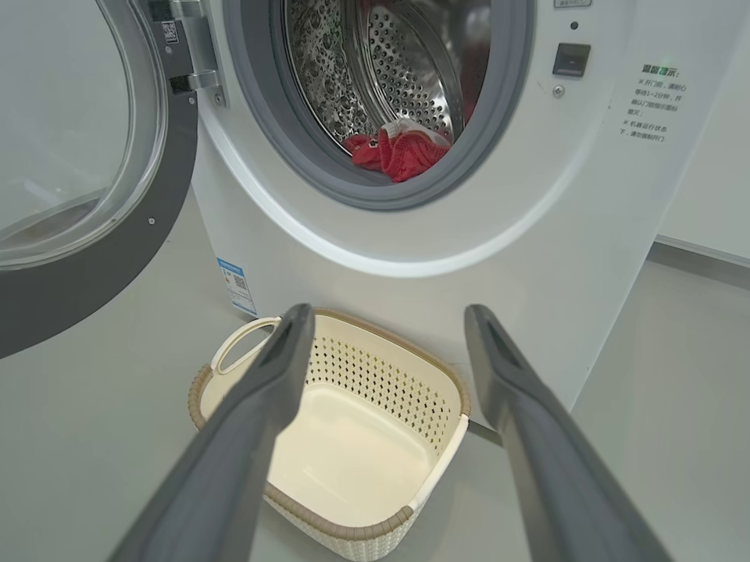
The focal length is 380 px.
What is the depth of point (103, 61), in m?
0.365
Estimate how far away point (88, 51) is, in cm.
35.4
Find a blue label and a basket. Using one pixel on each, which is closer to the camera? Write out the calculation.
Blue label: pixel (235, 285), depth: about 66.0 cm
Basket: pixel (344, 437), depth: about 54.9 cm
Compare the depths: 54.9 < 66.0
Closer: basket
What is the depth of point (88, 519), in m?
0.452
